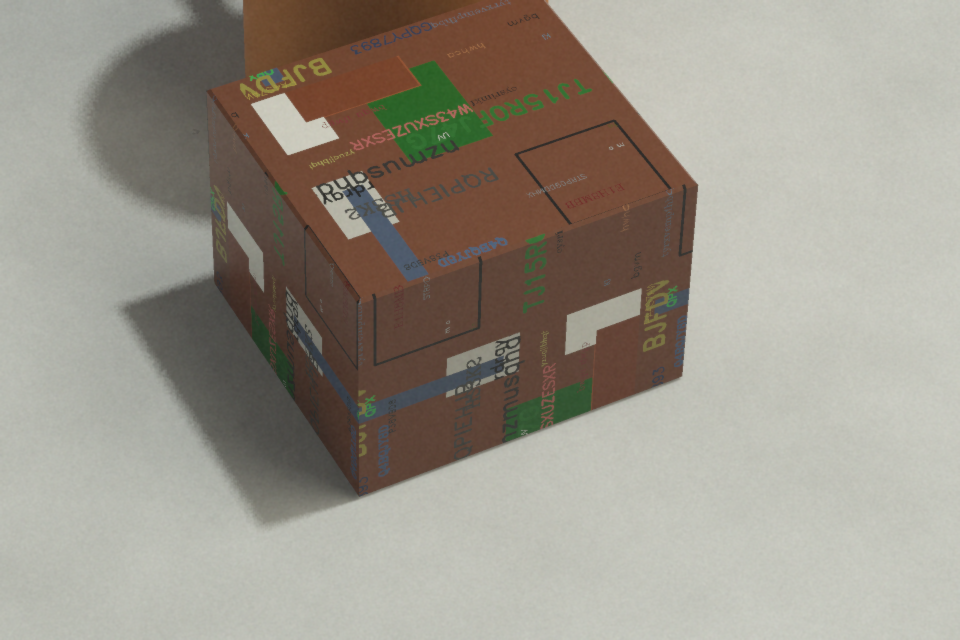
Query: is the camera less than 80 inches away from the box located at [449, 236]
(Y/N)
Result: Y
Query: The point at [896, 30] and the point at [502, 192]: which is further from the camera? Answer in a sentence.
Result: My answer is the point at [896, 30].
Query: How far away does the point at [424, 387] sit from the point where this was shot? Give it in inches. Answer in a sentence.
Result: The point at [424, 387] sits about 31.5 inches away.
